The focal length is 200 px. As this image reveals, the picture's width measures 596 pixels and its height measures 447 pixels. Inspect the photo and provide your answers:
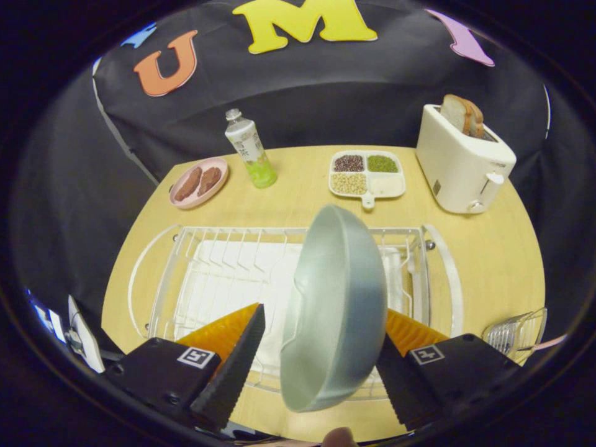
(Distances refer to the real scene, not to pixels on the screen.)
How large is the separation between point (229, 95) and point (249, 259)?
0.559 m

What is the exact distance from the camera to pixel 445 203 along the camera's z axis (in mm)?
311

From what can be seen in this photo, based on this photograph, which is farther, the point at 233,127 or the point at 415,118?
the point at 415,118

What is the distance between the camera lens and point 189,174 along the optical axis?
60.8 centimetres

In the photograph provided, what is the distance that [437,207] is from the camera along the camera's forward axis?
344 mm

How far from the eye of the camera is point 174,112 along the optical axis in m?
0.502

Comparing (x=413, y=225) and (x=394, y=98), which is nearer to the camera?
(x=413, y=225)

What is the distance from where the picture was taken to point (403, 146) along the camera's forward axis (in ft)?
1.767

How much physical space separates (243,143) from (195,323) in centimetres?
42.3

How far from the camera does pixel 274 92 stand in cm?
45.9

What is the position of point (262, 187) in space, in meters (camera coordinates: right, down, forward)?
(-0.090, -0.104, 0.498)

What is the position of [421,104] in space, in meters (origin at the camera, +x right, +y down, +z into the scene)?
(0.346, -0.404, 0.391)

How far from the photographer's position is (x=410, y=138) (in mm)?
506

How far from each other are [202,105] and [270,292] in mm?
677

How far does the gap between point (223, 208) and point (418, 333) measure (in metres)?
0.500

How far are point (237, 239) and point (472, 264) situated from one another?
0.463m

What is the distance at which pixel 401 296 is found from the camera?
25.5 cm

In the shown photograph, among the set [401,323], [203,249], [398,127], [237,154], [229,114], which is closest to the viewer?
[401,323]

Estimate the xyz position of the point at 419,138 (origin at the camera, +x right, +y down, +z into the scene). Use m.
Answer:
(0.287, -0.238, 0.372)

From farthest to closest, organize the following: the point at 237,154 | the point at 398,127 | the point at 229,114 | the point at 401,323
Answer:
the point at 237,154
the point at 398,127
the point at 229,114
the point at 401,323

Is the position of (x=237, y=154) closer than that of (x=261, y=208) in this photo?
No

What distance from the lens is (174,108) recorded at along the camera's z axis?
0.487 m

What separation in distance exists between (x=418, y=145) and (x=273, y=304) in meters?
0.514
